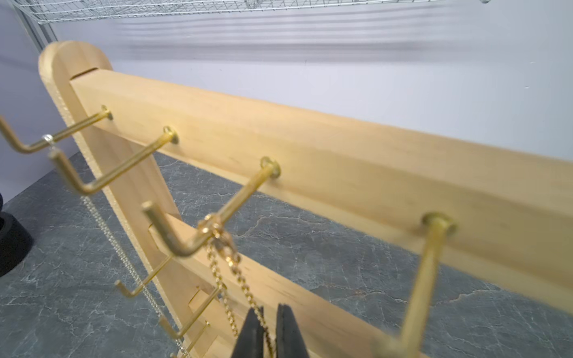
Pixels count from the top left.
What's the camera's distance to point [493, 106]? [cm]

39.4 cm.

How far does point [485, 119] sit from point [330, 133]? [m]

0.441 m.

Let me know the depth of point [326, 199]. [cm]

6.9 cm.

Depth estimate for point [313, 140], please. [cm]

6.5 cm.

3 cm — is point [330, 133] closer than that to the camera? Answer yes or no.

No.

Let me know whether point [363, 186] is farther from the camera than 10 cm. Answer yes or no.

No.

